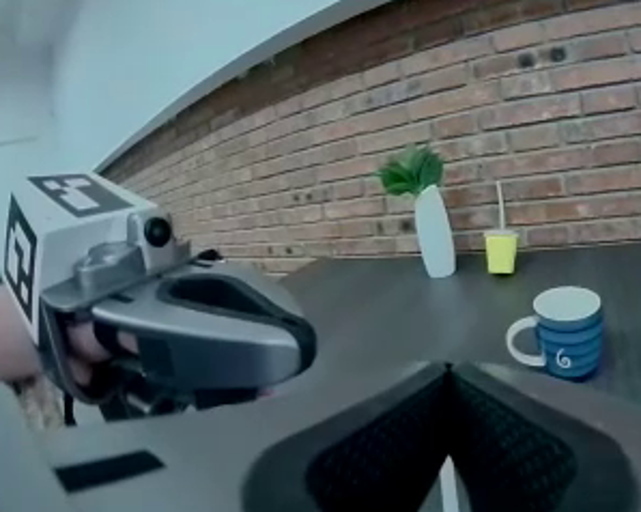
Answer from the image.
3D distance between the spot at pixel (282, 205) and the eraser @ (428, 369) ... Not in the image
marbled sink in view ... No
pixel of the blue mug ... (568, 334)
